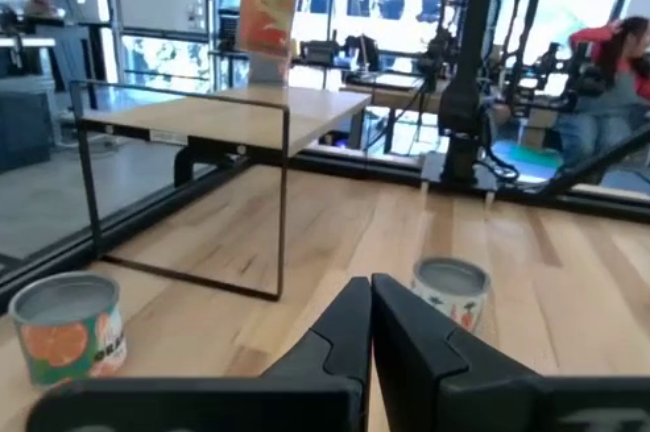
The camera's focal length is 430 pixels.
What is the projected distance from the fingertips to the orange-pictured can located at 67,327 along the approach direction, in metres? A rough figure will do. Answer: Moving straight along its axis, the tool tip reaches the level of the orange-pictured can located at 67,327 after 0.14 m.
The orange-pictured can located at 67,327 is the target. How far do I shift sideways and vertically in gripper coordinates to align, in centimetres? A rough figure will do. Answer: To center the orange-pictured can located at 67,327 on the tool axis, the gripper moves 18 cm to the left and 11 cm down.
